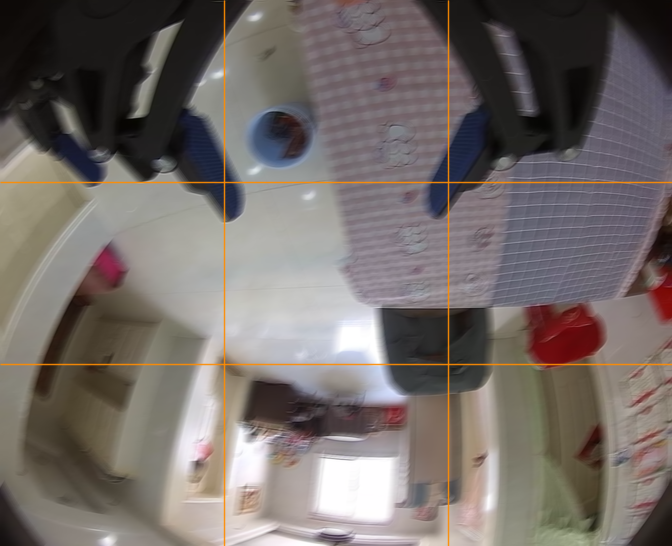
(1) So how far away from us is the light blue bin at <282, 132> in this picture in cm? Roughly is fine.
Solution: Approximately 94 cm.
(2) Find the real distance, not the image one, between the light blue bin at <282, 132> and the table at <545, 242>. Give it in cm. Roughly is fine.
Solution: Approximately 102 cm.
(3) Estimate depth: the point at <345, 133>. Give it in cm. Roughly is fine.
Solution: Approximately 36 cm.
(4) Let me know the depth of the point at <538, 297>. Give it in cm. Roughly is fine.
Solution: Approximately 60 cm.
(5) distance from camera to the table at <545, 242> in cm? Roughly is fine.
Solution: Approximately 45 cm.
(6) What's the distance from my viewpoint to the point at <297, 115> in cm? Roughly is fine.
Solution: Approximately 72 cm.
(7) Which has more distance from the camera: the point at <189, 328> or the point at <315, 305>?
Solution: The point at <189, 328>.
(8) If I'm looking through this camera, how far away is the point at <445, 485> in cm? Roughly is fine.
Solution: Approximately 247 cm.
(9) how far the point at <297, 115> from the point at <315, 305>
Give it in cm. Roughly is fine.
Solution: Approximately 148 cm.
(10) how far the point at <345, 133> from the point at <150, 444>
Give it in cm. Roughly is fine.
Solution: Approximately 343 cm.
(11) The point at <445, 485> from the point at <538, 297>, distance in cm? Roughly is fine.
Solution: Approximately 335 cm.
